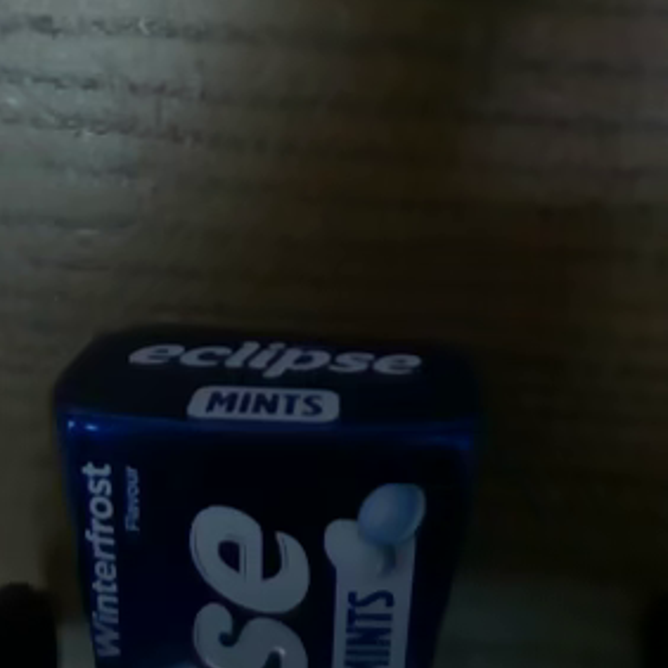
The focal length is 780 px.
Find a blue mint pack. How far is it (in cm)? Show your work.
Pixel: (268, 451)
Opposite edges: (79, 549), (458, 549)
Size in pixels = 458 - 79 = 379 px
Physical size ≈ 3.4 cm
Distance from the camera = focal length · physical size / size in pixels = 780 · 3.4 / 379 = 7.0 cm
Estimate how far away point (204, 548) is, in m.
0.069
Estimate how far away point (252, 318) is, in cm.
8.2
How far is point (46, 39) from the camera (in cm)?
7.4
